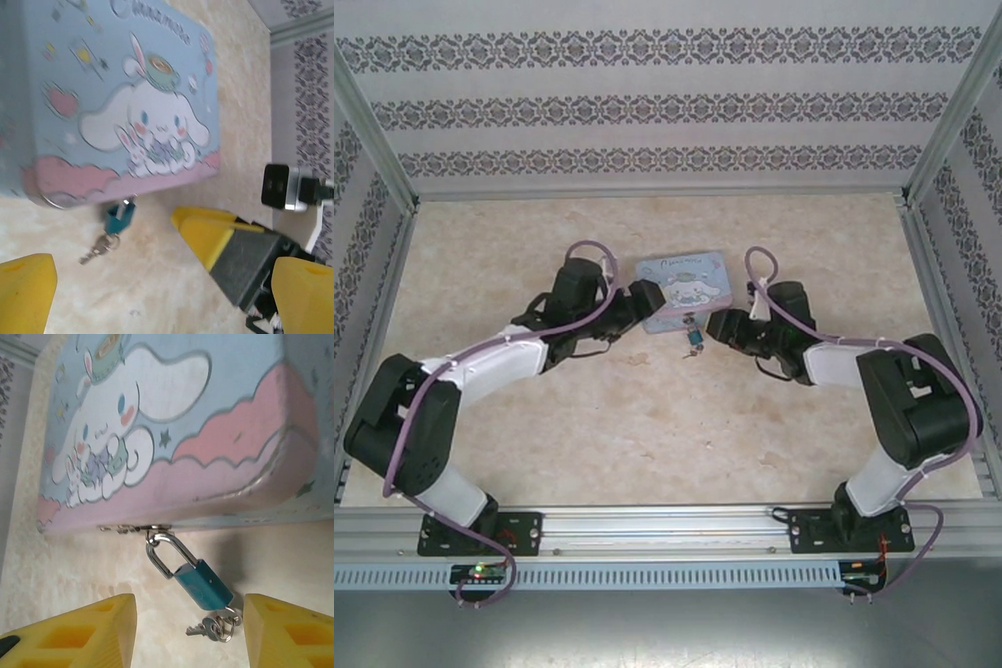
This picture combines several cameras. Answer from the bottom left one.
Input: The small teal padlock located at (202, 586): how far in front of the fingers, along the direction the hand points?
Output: Roughly 0.032 m ahead of the tips.
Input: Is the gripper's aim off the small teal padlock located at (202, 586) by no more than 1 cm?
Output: No.
